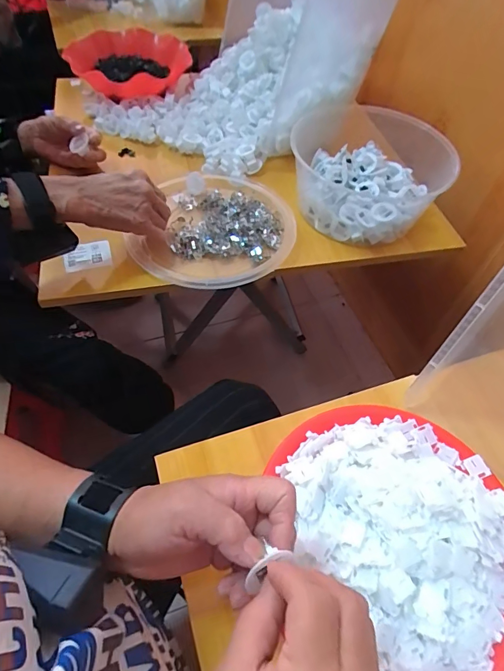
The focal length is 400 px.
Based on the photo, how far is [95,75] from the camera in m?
0.68

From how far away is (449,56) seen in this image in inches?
28.56

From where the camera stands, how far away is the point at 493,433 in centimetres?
43.7

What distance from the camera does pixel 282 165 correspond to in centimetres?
70.9

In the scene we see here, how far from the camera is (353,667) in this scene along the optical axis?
7.00 inches

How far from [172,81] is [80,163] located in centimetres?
35.2

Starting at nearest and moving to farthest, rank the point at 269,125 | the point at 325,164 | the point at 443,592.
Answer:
the point at 443,592 < the point at 325,164 < the point at 269,125

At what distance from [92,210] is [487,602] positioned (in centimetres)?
52.8

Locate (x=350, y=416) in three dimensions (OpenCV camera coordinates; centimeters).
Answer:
(9.9, 8.1, 40.4)

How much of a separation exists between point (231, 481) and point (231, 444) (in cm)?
14.7

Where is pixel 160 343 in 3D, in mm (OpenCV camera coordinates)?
(-251, 22, 1106)

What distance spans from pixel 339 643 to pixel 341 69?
2.429ft

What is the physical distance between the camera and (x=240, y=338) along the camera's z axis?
1.23 meters

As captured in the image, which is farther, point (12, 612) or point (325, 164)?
point (325, 164)

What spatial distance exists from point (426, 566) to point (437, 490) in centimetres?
6.1

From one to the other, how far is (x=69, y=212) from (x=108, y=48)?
2.010 feet

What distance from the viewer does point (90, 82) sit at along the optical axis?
0.72 m

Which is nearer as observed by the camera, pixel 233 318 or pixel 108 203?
pixel 108 203

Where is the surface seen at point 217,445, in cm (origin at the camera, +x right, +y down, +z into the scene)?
(-3.5, 11.2, 40.9)

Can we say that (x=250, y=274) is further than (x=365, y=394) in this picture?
Yes

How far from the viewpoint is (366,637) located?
194 millimetres

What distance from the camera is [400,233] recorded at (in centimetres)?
59.7

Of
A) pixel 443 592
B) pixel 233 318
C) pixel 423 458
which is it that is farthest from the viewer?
pixel 233 318
